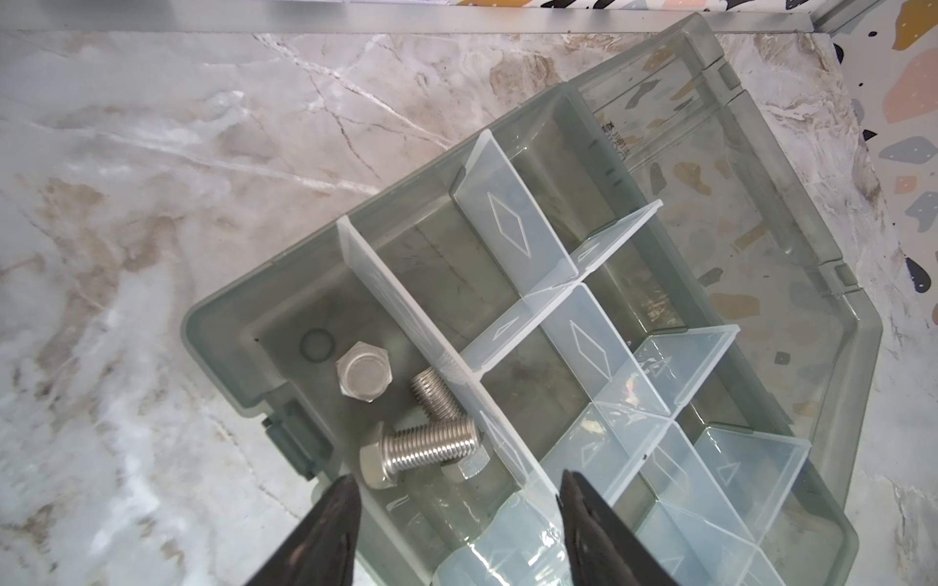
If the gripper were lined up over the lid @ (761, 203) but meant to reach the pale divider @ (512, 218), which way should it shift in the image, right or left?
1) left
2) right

1

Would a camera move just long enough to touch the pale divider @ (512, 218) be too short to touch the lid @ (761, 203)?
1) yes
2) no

1

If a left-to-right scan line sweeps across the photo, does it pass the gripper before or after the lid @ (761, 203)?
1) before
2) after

1

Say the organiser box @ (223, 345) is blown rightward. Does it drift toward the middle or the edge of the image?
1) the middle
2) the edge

1

